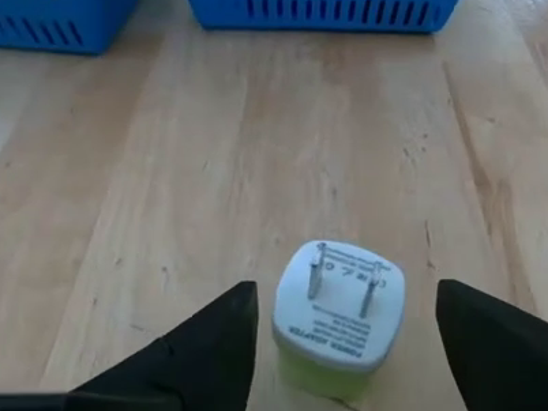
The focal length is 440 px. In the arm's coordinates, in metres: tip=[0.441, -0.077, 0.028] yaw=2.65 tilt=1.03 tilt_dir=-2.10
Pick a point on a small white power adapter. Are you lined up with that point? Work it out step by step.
Small white power adapter: pixel (338, 306)
Spot straight below the gripper: (345, 294)
Error right in the image ≈ -0.003 m
Error up in the image ≈ -0.006 m
Image right, in the arm's axes = (cos(yaw), sin(yaw)) = (cos(2.65), sin(2.65)) = (-0.882, 0.472)
Image up, in the arm's axes = (-sin(yaw), cos(yaw)) = (-0.472, -0.882)
Move = error right × image right + error up × image up = -0.003 × (-0.882, 0.472) + (-0.006) × (-0.472, -0.882) = (0.005, 0.004) m
New position = tip + move = (0.441, -0.077) + (0.005, 0.004) = (0.446, -0.073) m
Distance to move = √(0.005² + 0.004²) = 0.006 m
Lined up (within 0.02 m)? 0.006 < 0.02, so yes
